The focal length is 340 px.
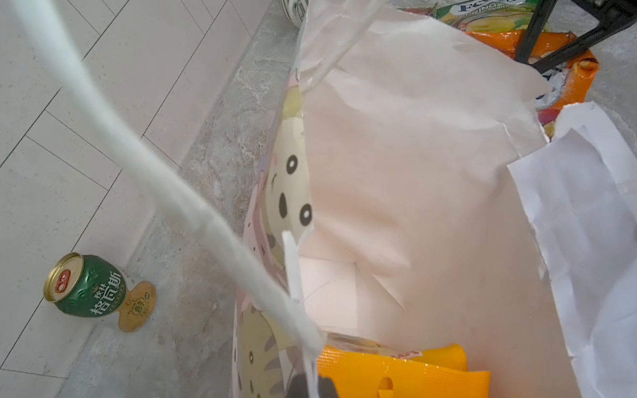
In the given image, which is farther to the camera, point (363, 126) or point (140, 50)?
point (140, 50)

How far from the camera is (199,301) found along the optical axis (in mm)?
434

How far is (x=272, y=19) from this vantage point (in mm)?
692

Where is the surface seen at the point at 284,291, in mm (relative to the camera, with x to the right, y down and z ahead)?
(-10, 25, 98)

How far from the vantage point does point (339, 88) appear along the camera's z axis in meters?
0.213

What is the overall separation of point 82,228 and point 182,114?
23.3 cm

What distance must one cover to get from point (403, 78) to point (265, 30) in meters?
0.556

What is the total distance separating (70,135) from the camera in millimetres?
443

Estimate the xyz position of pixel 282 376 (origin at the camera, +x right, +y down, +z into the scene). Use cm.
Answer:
(-1.0, 4.6, 9.5)

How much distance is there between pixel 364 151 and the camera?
0.239 m

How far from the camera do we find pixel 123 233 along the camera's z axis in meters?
0.521

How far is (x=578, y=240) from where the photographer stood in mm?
152

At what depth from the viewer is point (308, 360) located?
3.26 inches

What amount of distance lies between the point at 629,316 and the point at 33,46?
1.859 feet

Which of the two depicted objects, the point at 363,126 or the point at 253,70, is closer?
the point at 363,126

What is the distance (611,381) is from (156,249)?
50.9cm

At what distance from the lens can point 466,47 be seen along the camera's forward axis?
0.651 ft

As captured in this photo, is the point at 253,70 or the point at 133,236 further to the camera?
the point at 253,70

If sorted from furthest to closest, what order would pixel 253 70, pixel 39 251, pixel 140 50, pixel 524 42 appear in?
pixel 253 70
pixel 140 50
pixel 39 251
pixel 524 42

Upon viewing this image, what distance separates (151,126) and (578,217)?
0.557 metres

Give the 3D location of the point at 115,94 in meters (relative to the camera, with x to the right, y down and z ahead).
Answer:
(-0.296, -0.142, 0.487)

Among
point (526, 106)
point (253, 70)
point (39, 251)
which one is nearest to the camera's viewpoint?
point (526, 106)

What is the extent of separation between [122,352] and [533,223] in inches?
18.86
